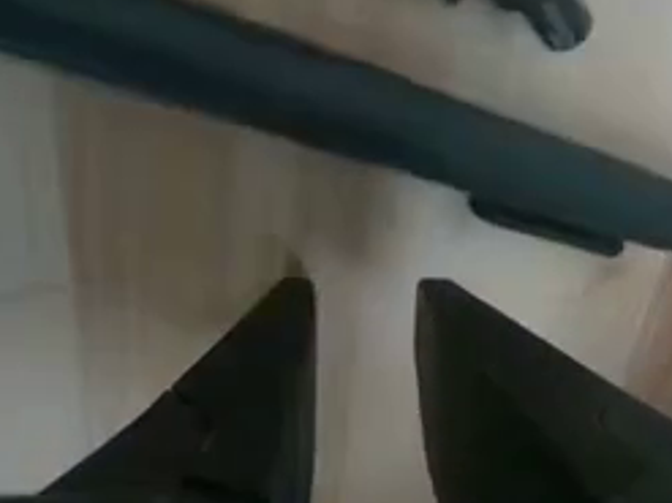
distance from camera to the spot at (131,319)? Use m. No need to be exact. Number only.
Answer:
0.10
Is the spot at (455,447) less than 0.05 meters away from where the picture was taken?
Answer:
No
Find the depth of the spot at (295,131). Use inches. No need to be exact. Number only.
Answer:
4
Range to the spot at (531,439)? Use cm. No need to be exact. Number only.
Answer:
7
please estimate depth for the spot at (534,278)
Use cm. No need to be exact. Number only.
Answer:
13
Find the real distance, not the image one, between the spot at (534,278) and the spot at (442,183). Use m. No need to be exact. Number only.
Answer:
0.03
